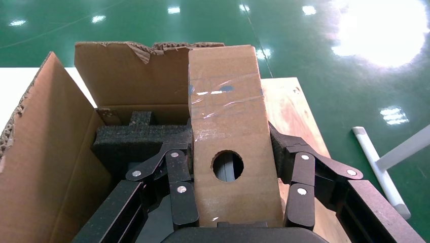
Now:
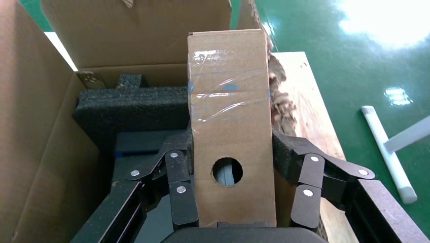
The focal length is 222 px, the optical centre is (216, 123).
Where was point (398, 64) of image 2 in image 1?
[385, 87]
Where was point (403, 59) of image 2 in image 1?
[389, 83]
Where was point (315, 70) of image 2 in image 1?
[307, 93]
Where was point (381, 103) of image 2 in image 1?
[370, 124]
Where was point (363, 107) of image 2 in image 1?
[354, 128]
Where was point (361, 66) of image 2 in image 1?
[351, 89]
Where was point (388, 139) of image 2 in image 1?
[379, 158]
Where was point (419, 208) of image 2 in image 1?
[414, 224]
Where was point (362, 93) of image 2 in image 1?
[352, 115]
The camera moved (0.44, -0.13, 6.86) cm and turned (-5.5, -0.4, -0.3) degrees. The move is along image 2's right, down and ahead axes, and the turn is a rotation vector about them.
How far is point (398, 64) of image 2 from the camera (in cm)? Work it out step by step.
Same point in image 1: (385, 87)
Lens distortion: small
Without the rotation = (385, 87) rotated by (5.5, 0.4, 0.3) degrees = (391, 65)
Disparity in x = 391 - 398 = -7 px, too small to triangulate
Depth by eye ≈ 154.1 cm
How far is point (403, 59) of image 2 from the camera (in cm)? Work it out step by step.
Same point in image 1: (389, 83)
Lens distortion: small
Without the rotation = (389, 83) rotated by (5.5, 0.4, 0.3) degrees = (396, 61)
Disparity in x = 396 - 403 = -7 px, too small to triangulate
Depth by eye ≈ 156.0 cm
